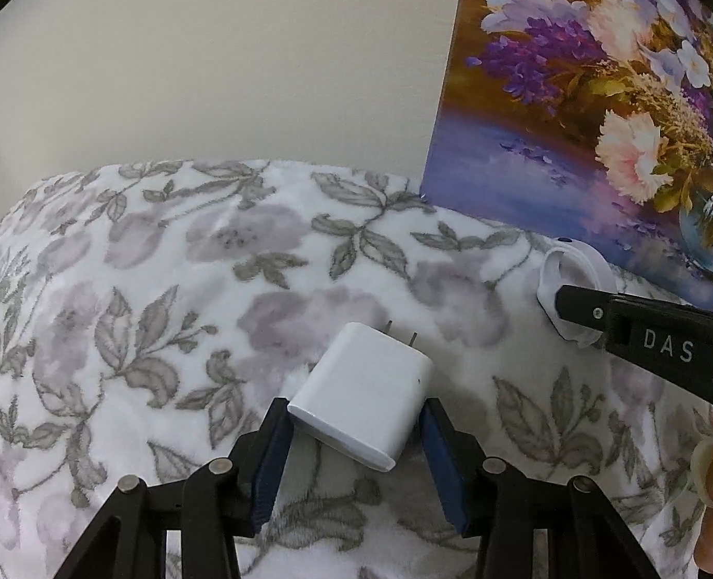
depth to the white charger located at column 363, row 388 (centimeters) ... 10.2
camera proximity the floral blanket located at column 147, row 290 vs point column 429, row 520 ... point column 429, row 520
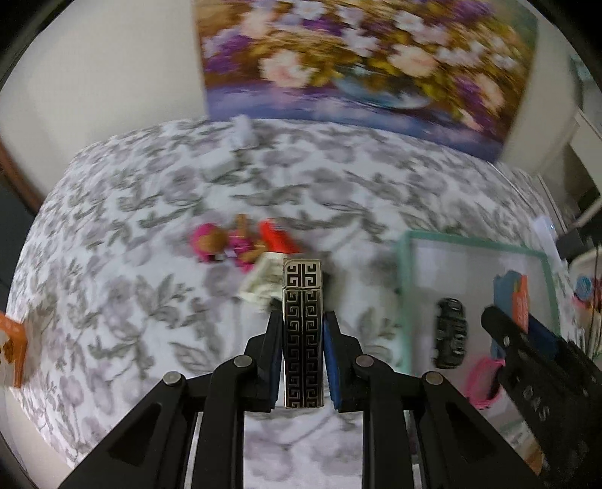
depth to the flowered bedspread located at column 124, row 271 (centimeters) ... 22.7
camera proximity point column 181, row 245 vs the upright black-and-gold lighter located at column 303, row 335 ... upright black-and-gold lighter located at column 303, row 335
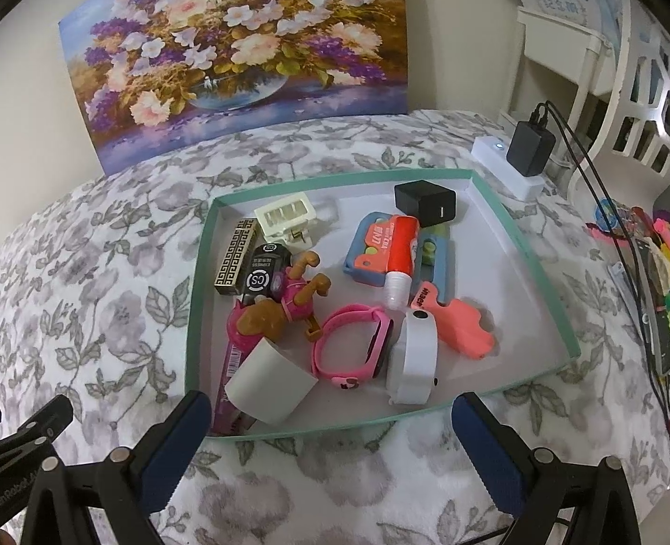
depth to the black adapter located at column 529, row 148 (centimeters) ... 27.1
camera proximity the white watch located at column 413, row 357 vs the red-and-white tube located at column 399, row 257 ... white watch
